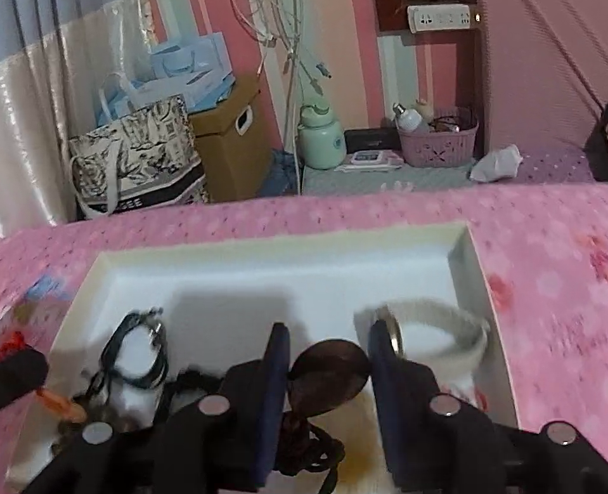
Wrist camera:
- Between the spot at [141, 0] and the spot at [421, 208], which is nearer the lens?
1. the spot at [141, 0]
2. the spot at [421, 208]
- 2
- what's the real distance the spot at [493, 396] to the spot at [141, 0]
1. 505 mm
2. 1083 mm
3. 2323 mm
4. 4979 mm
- 2
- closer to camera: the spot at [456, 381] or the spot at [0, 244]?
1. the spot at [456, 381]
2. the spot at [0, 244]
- 1
